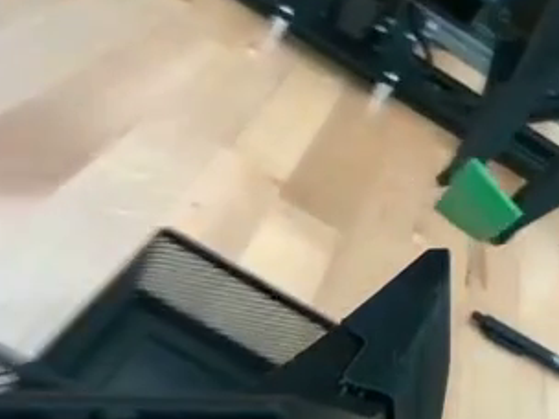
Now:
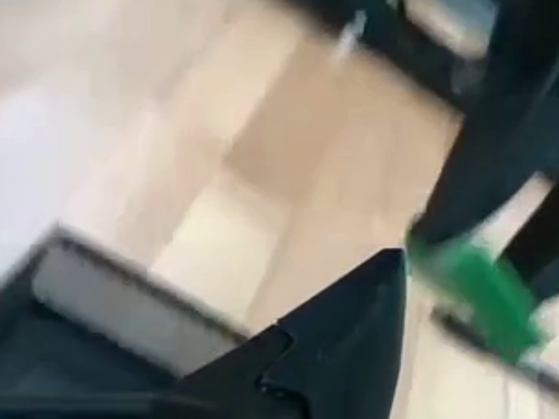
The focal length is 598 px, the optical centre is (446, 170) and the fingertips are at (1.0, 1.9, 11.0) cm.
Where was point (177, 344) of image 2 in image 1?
[257, 324]
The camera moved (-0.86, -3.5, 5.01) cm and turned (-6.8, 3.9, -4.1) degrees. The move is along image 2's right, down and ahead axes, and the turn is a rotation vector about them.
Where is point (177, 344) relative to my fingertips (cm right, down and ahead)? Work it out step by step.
Match in image 1: (257, 324)
Lens distortion: small
Without the rotation = (257, 324) rotated by (6.8, -3.9, 4.1) degrees = (208, 238)
Parallax in y = 238 - 344 = -106 px
Pixels from centre = 238 - 170 = 68 px
Depth = (focal length * move down - pixels from centre * move ahead) / parallax = (598 * (-3.5) - 68 * 5.01) / (-106) = (-2093 - 340.68) / (-106) = -2433.68 / (-106) = 23.0 cm
Right of the camera = (x - centre x) * depth / focal length = (177 - 446) * 23.0 / 598 = -10.3 cm
Down from the camera = (y - centre y) * depth / focal length = (344 - 170) * 23.0 / 598 = 6.7 cm
From the fingertips = (right, down, depth) - fingertips = (-10.3, 6.7, 23.0) - (1.0, 1.9, 11.0) = (-11.3, 4.8, 12.0) cm
Between the fingers? no
